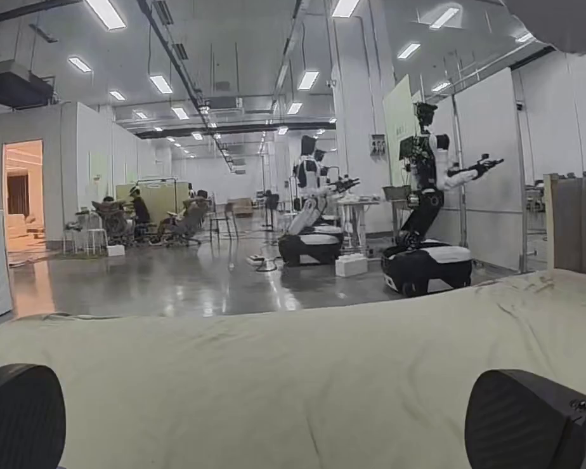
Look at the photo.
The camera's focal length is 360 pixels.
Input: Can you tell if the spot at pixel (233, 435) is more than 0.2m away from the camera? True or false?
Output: True
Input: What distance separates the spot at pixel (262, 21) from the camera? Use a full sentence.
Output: The distance from the camera to the spot at pixel (262, 21) comes out to 7.62m.
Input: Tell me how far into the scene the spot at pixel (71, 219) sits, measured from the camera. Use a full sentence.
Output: Looking through the camera, the spot at pixel (71, 219) is about 6.39m away.
